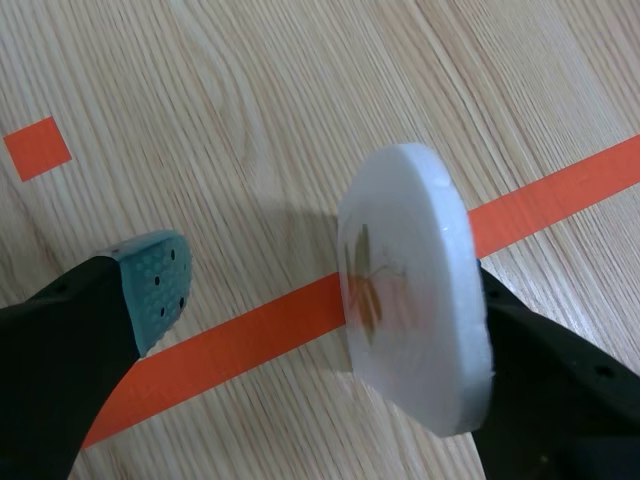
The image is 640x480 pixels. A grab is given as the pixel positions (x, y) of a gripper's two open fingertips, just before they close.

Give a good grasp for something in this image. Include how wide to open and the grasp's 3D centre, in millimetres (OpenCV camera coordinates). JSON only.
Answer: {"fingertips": [[346, 128], [460, 458]], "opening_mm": 87, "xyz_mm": [19, 12, 98]}

